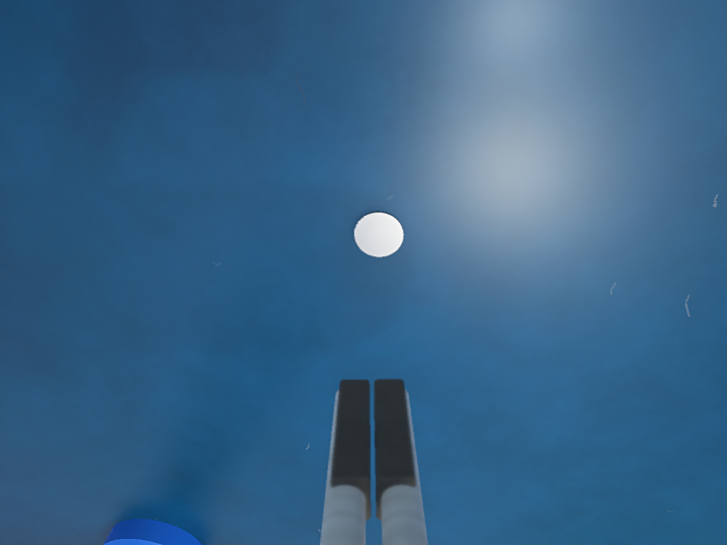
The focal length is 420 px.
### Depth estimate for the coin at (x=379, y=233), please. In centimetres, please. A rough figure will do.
21 centimetres

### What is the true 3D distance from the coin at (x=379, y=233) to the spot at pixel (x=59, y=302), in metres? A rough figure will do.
0.20 metres

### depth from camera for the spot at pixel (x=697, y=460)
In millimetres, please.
281 millimetres

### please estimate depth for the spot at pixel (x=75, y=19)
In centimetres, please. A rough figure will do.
17 centimetres

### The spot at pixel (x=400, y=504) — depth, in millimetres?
74 millimetres

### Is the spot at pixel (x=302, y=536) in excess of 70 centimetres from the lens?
no

